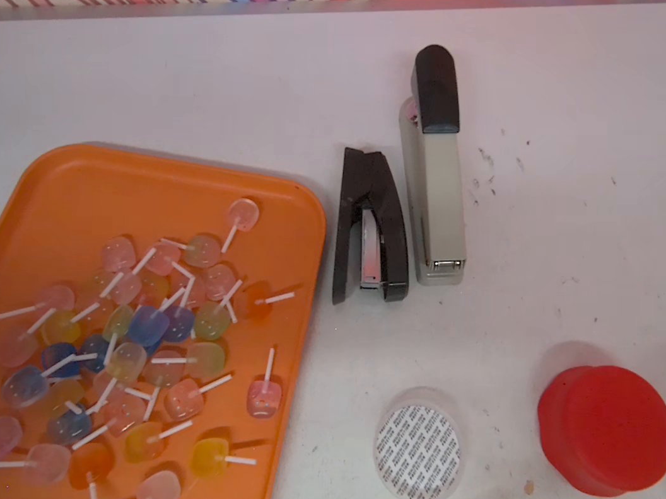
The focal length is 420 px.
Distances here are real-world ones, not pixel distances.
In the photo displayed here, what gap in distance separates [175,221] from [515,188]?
0.255 m

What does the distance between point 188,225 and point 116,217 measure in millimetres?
52

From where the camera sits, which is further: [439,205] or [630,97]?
[630,97]

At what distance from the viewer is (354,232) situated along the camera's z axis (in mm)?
292

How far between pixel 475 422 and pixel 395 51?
0.296 metres

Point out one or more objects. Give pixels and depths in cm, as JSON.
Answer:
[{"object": "table", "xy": [640, 176], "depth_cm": 32.0}, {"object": "black stapler", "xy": [368, 227], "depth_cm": 28.9}, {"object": "red lid", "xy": [608, 428], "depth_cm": 21.8}, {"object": "grey stapler", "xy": [433, 163], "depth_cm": 27.9}, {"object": "white liner", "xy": [417, 447], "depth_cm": 24.8}]

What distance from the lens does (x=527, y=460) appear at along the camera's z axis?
241 millimetres

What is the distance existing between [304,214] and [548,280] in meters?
0.181

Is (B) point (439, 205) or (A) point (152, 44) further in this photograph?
(A) point (152, 44)

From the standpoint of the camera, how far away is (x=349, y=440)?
25.4 cm

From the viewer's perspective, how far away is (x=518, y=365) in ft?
0.871

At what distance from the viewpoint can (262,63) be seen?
0.386 meters

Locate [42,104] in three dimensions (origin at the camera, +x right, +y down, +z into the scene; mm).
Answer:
(-230, -106, 378)

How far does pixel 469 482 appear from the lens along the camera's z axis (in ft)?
0.783

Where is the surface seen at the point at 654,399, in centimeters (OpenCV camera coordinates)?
(18.9, 8.2, 22.3)

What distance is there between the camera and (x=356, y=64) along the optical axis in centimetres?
38.0

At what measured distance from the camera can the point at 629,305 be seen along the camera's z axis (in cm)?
27.7

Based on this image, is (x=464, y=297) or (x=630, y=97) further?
(x=630, y=97)
